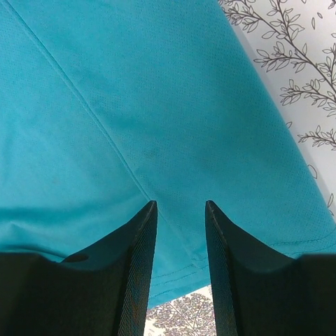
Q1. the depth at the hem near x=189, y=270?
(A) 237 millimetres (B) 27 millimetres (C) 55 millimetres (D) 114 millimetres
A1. A

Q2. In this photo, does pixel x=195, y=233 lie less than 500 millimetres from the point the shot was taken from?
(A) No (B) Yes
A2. B

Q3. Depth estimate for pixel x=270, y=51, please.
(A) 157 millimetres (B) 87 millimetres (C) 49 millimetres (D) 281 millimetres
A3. A

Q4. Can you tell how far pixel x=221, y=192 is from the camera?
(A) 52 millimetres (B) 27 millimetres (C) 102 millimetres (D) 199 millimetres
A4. D

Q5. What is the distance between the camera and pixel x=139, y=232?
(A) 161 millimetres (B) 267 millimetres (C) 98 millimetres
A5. C

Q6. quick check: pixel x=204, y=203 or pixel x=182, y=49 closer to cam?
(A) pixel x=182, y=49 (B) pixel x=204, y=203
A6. A

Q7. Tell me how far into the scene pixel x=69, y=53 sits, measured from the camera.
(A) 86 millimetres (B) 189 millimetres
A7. B

